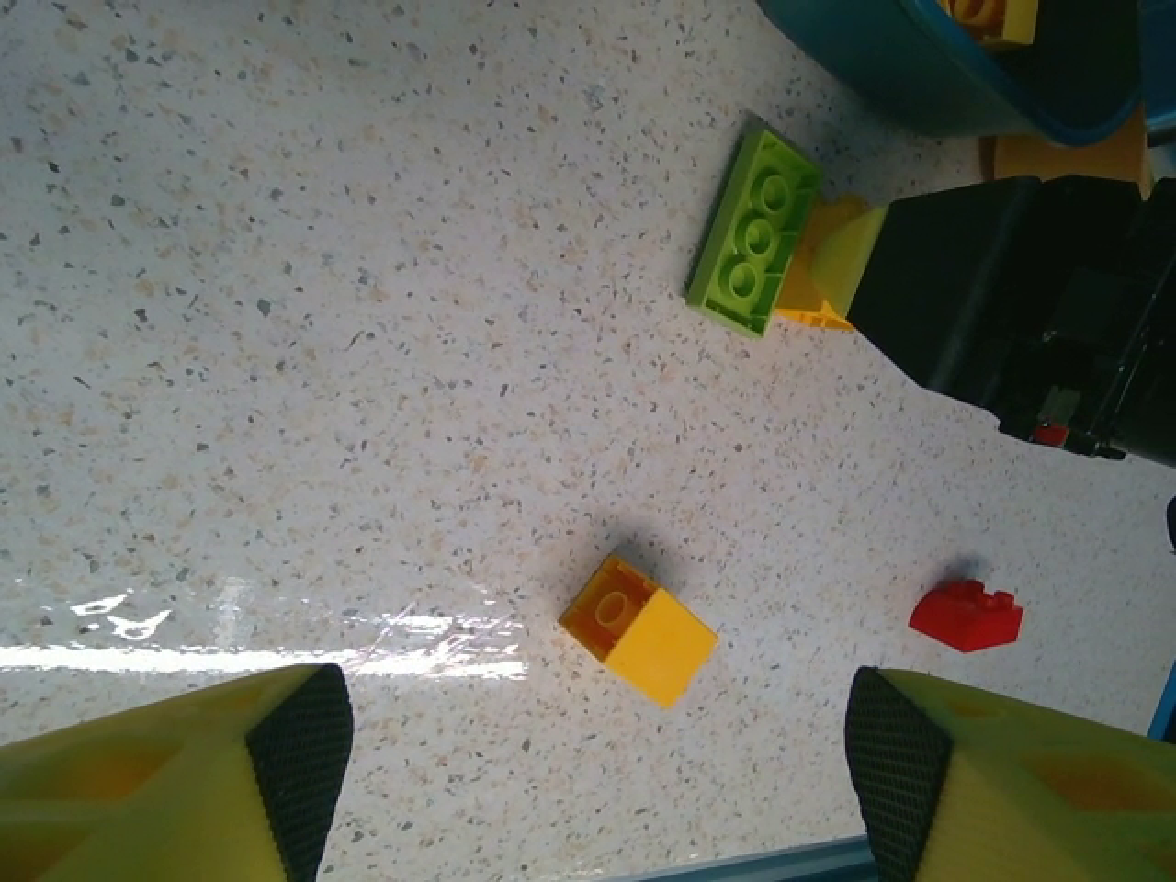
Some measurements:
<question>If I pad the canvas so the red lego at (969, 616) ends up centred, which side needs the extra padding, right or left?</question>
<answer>right</answer>
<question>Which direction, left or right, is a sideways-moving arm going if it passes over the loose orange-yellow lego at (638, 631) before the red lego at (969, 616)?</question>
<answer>right</answer>
